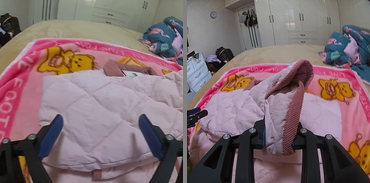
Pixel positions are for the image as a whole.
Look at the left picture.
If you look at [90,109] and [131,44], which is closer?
[90,109]

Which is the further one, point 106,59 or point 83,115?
point 106,59

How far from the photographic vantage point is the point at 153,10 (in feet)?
5.627

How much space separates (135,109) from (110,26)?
1456 millimetres

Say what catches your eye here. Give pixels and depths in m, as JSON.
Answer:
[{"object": "pink cartoon blanket", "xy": [16, 85], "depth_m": 0.251}, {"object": "tan bed", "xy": [66, 30], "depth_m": 0.760}]

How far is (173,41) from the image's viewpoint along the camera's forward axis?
0.662m

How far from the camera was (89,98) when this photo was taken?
18.1cm

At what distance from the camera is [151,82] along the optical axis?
0.202 metres

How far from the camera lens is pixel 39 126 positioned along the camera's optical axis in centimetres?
19.6

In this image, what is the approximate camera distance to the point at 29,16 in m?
2.012

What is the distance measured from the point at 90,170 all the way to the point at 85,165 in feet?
0.037

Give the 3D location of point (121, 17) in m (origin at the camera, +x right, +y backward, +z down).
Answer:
(0.673, -1.939, -1.774)

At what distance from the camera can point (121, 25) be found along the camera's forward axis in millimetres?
2106

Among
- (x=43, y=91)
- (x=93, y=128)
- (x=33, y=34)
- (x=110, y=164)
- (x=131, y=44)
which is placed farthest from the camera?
(x=131, y=44)

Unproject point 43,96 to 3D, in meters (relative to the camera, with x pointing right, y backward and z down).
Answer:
(-0.090, -0.181, 0.010)

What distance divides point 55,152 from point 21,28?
3069 mm

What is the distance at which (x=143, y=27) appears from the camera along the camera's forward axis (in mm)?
2122

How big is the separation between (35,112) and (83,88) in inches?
5.21
